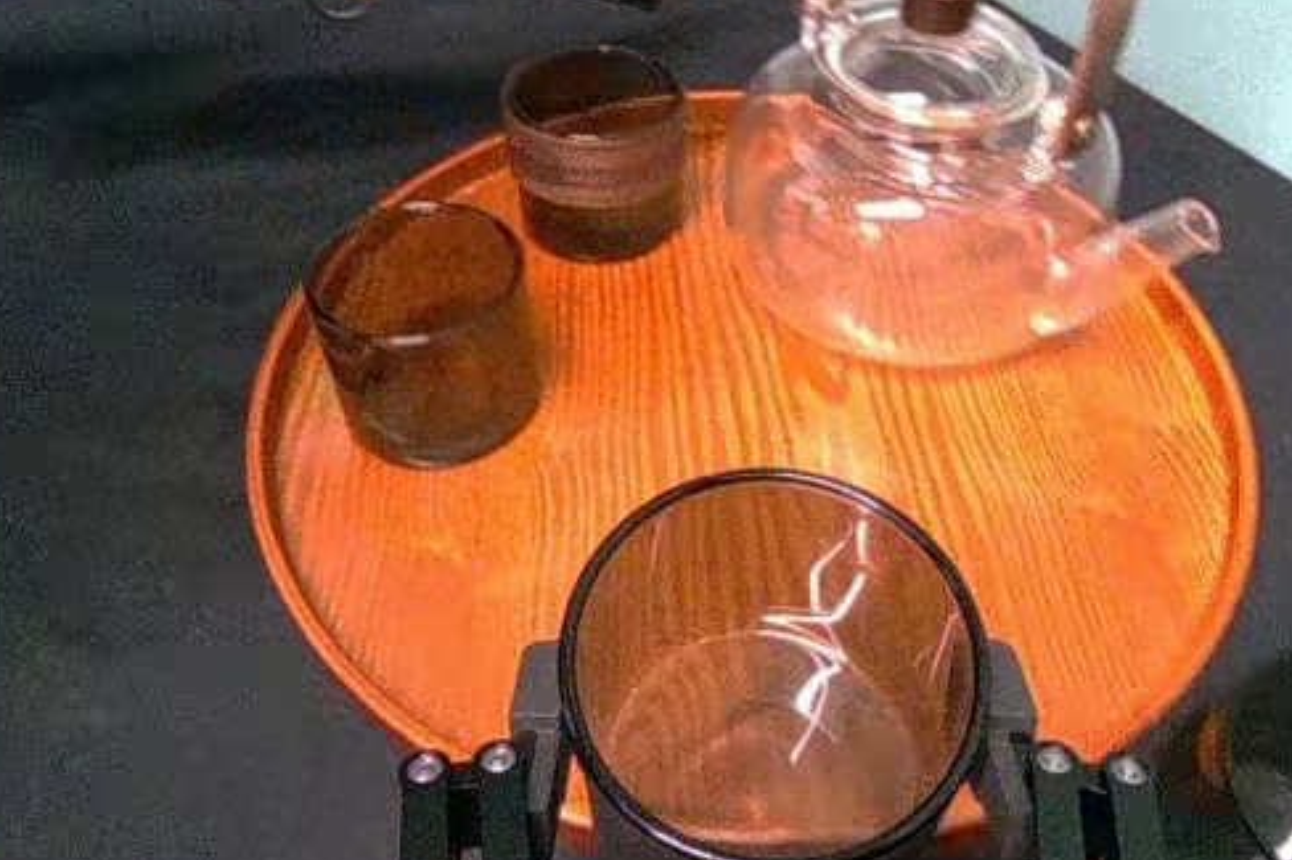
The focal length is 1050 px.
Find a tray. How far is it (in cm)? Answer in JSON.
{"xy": [1097, 482], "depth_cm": 33.9}
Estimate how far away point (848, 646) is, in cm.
20.0
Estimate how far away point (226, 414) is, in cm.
35.9
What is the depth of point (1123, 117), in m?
0.504
